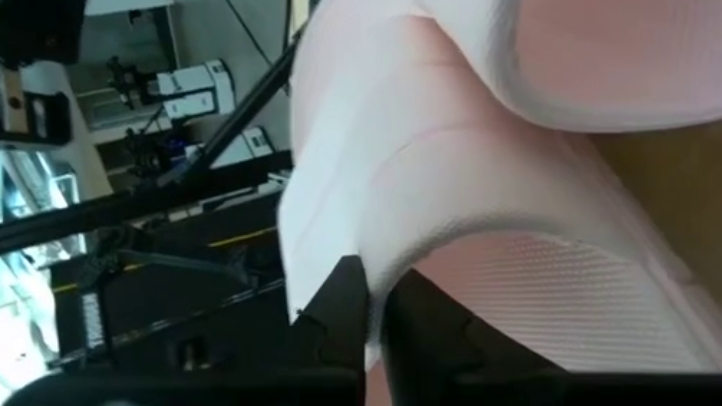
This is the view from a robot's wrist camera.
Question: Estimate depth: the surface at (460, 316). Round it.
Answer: 3 inches

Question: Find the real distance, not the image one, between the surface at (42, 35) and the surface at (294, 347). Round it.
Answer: 9 inches

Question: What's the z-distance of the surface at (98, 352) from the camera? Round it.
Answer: 29 inches

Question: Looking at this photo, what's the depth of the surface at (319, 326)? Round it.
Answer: 3 inches

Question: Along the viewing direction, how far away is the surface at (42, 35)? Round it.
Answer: 8 inches

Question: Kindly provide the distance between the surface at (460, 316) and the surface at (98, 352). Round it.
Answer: 33 inches

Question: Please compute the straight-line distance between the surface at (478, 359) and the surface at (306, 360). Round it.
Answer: 1 inch

